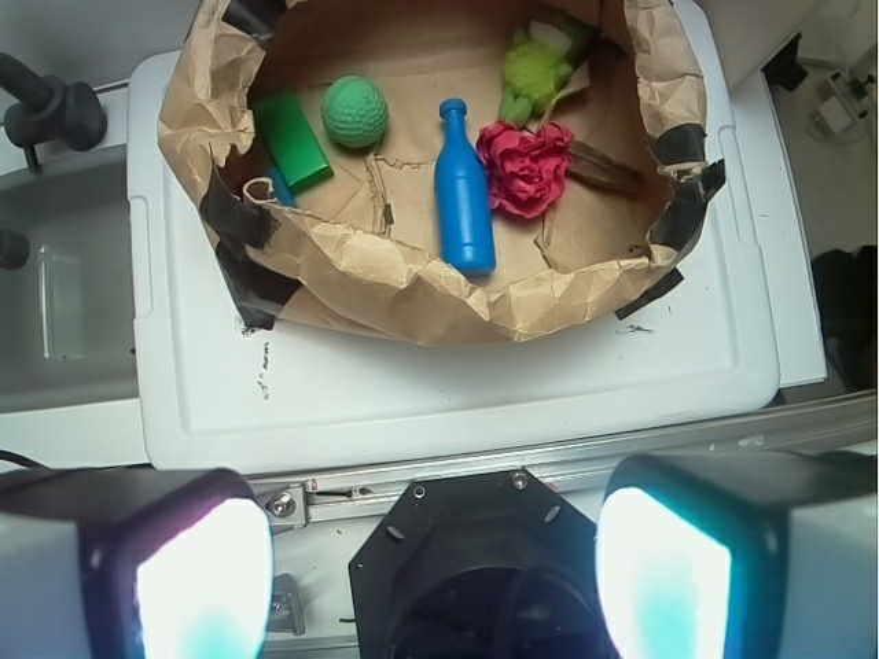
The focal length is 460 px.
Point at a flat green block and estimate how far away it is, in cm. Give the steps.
Pixel: (291, 137)
Opposite edges: (269, 96), (313, 186)
Size in the image = √((313 − 269)² + (186 − 96)²) = 100 px
Actual size ≈ 6.7 cm
Depth = focal length × actual size / size in the image = 460 × 6.7 / 100 = 30.8 cm
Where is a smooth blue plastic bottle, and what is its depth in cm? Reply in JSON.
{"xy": [463, 190], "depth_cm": 26.7}
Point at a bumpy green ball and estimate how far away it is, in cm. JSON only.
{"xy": [355, 111], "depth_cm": 26.8}
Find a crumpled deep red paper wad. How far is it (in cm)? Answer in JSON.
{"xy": [525, 165], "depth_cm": 25.7}
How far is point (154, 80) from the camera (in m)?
0.303
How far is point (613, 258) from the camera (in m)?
0.285
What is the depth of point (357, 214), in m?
0.294
